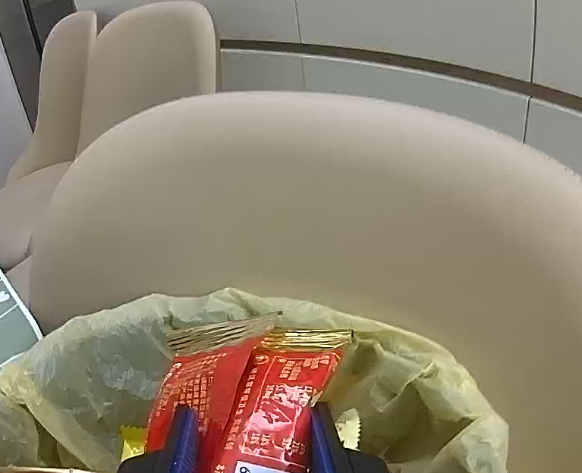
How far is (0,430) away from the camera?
0.511ft

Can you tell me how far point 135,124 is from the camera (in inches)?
9.61

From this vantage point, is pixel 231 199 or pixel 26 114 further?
pixel 26 114

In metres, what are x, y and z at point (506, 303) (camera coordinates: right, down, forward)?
(0.085, 0.024, 0.170)

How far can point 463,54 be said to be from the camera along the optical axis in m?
0.633

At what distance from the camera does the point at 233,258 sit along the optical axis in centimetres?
23.1

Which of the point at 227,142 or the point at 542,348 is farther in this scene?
the point at 227,142

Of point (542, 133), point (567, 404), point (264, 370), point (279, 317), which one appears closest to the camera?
point (264, 370)

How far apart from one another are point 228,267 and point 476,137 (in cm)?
13.2

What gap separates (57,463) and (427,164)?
0.669 feet

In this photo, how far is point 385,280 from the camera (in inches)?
7.84

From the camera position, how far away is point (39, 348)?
0.634 ft

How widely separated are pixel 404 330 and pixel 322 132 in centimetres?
9.4

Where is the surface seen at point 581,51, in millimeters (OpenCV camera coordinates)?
(389, -260, 507)

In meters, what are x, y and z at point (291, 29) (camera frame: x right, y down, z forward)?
(0.006, -0.387, 0.814)

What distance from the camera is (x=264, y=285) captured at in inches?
8.99

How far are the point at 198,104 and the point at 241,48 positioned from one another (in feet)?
2.472

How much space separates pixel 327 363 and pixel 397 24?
689 mm

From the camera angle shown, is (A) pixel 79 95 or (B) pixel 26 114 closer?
(A) pixel 79 95

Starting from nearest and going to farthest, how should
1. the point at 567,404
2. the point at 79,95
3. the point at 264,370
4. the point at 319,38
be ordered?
the point at 264,370 < the point at 567,404 < the point at 319,38 < the point at 79,95

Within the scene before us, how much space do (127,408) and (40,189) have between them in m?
1.179

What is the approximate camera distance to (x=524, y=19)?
0.541 metres

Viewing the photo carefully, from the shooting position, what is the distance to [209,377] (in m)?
0.124
